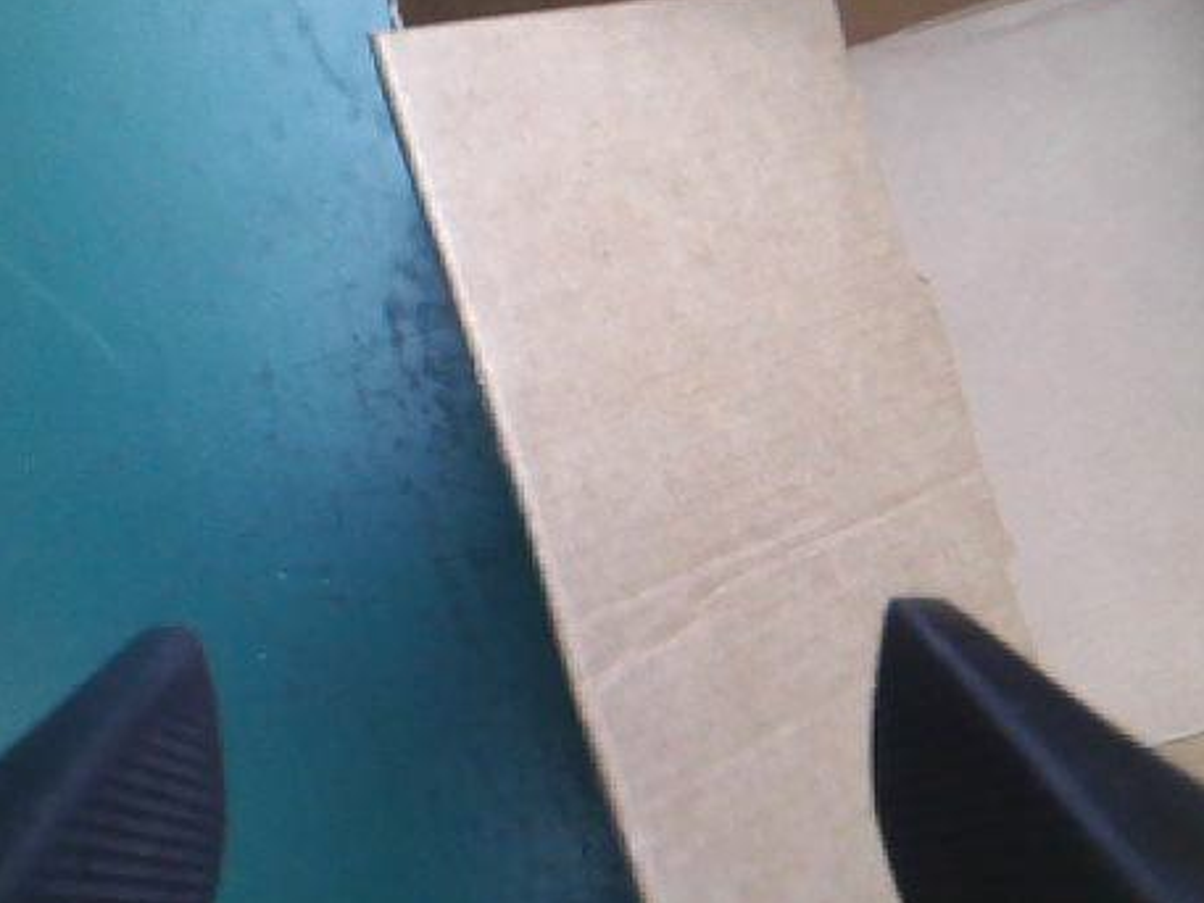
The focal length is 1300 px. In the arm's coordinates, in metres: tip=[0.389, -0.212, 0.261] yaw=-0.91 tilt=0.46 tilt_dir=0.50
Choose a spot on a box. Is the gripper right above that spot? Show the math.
Box: at (1070, 333)
Going straight down, the gripper lands at: (475, 575)
Error right in the picture ≈ 0.140 m
Error up in the picture ≈ 0.052 m
Picture right, in the arm's axes = (cos(yaw), sin(yaw)) = (cos(-0.91), sin(-0.91)) = (0.614, -0.790)
Picture up, in the arm's axes = (-sin(yaw), cos(yaw)) = (0.790, 0.614)
Move = error right · picture right + error up · picture up = 0.140 · (0.614, -0.790) + 0.052 · (0.790, 0.614) = (0.127, -0.079) m
Target = tip + move = (0.389, -0.212) + (0.127, -0.079) = (0.516, -0.291) m
Distance to move = √(0.127² + (-0.079)²) = 0.150 m
Lined up (within 0.02 m)? 0.150 ≥ 0.02, so no
